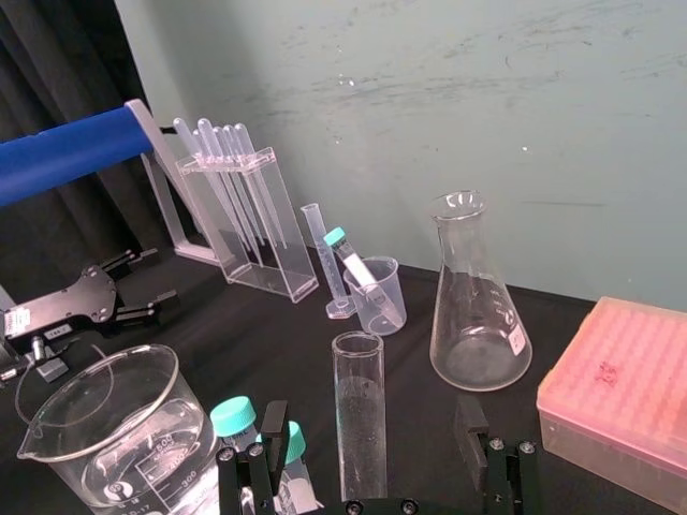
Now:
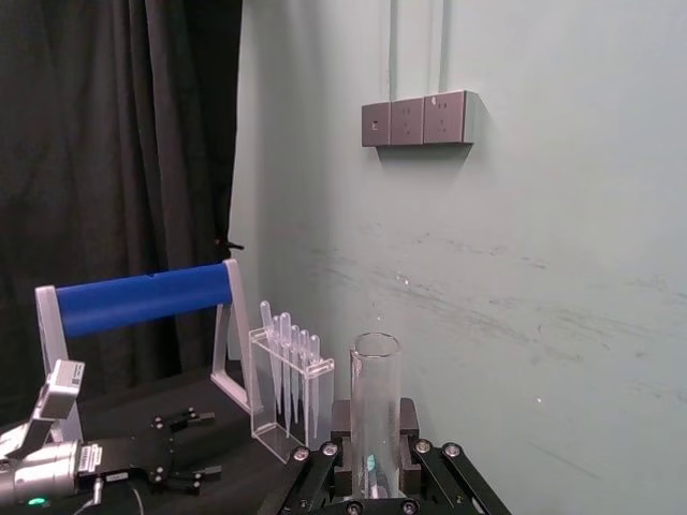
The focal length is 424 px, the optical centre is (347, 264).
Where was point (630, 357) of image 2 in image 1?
[617, 42]
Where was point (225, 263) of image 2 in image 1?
[128, 105]
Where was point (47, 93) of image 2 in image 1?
out of view
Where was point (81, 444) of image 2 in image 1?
[4, 313]
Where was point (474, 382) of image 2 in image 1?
[453, 162]
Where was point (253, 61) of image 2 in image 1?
out of view
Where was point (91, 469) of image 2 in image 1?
[21, 330]
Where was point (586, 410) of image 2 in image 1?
[578, 134]
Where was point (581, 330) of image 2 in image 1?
[554, 38]
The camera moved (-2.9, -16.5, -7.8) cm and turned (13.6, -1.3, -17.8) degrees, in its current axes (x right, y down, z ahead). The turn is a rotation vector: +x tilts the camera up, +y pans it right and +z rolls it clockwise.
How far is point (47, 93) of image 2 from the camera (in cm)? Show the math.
In image 1: out of view, so can't triangulate
Depth ≈ 101.6 cm
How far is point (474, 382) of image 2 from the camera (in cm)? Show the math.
In image 1: (453, 162)
Lens distortion: small
With the camera's turn undone = (453, 162) rotated by (-13.6, 1.3, 17.8) degrees = (472, 301)
Parallax in y = 301 − 382 = -81 px
Pixels from centre = 301 − 264 = 37 px
Depth = (focal length × move down − pixels from centre × move ahead) / parallax = (424 × (-16.5) − 37 × (-7.8)) / (-81) = (-6996 − (-288.6)) / (-81) = -6707.4 / (-81) = 82.8 cm
